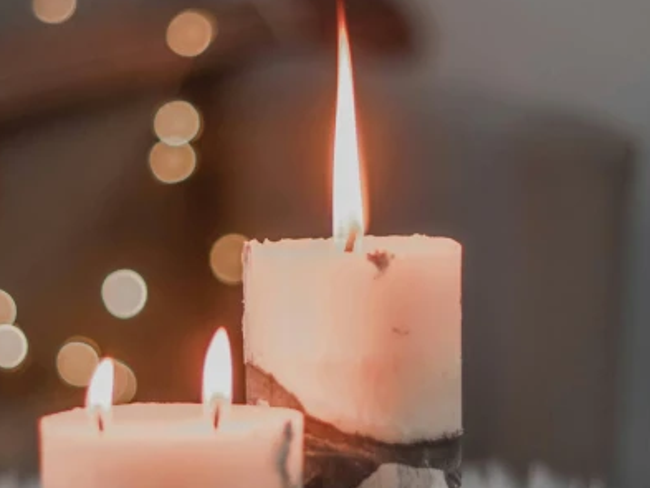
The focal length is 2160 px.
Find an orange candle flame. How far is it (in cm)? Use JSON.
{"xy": [346, 148], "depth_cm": 62.0}
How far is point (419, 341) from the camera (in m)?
0.60
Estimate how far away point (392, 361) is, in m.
0.59
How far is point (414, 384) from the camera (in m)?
0.60
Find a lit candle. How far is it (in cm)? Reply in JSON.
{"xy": [368, 447], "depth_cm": 59.3}
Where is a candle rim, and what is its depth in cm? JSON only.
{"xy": [169, 421], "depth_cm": 58.3}
